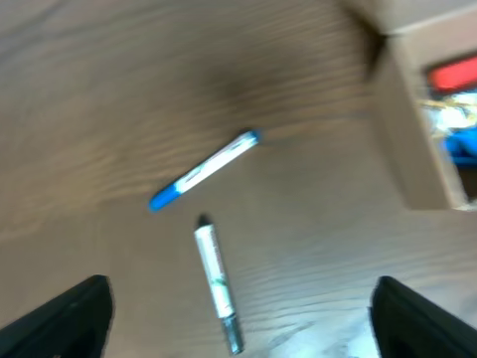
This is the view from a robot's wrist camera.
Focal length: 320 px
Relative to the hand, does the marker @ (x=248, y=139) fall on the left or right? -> right
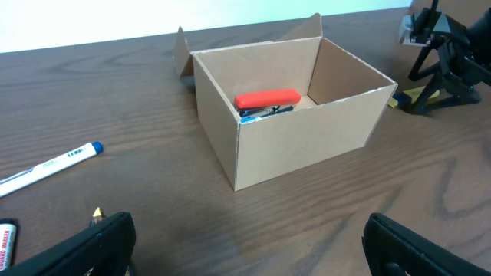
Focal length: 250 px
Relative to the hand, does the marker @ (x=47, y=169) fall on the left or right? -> left
